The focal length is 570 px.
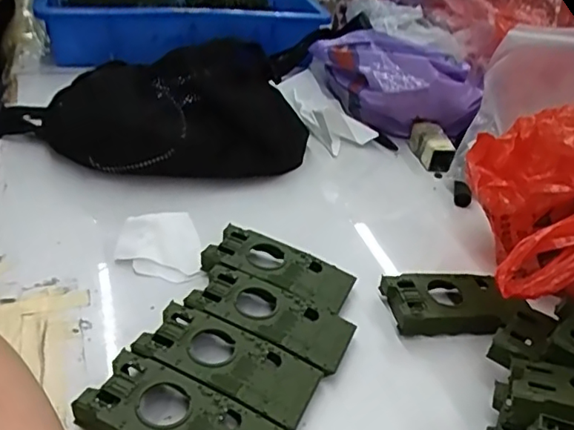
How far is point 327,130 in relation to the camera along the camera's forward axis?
594 millimetres

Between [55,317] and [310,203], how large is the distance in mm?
251

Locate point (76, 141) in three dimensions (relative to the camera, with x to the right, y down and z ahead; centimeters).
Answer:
(-19.9, -7.0, 53.9)

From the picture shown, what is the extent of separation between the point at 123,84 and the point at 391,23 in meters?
0.27

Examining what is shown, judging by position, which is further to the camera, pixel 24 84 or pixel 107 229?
pixel 24 84

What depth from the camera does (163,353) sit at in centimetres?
33.0

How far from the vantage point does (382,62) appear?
59.9 centimetres

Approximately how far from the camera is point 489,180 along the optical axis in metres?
0.42

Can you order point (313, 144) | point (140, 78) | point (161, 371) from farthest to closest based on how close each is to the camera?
point (313, 144) > point (140, 78) > point (161, 371)

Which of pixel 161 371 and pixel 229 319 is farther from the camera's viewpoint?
pixel 229 319

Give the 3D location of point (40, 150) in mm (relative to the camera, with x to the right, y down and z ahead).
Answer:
(-231, -60, 533)

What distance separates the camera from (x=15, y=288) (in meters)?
0.39

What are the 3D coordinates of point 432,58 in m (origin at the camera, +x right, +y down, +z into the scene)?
(0.152, -0.163, 0.596)

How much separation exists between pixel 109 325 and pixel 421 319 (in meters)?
0.20

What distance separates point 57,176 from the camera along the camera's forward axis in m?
0.49

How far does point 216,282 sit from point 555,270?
210 millimetres

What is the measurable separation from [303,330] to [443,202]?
0.24m

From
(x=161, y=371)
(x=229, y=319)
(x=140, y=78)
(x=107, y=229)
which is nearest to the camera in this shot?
(x=161, y=371)

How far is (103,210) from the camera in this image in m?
0.44

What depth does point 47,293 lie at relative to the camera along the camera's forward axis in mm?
385

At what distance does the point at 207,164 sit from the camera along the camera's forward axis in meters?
0.52

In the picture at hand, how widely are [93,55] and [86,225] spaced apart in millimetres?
330

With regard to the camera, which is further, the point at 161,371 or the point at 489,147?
the point at 489,147
